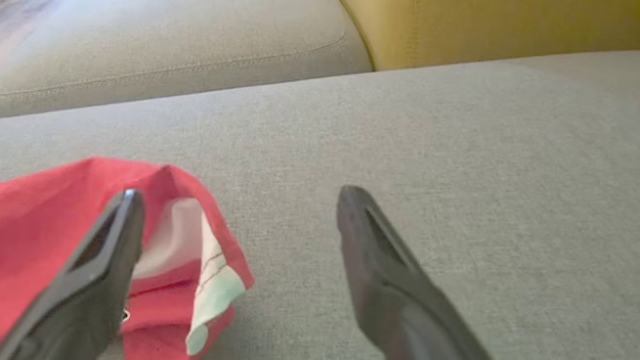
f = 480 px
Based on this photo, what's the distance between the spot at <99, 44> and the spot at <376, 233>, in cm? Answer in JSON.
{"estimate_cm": 67.4}
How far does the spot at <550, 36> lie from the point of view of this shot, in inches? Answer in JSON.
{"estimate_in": 23.6}
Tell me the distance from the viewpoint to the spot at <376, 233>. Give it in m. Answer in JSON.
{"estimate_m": 0.095}
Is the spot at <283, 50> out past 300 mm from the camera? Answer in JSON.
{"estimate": true}
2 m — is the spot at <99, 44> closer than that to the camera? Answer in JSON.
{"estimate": true}
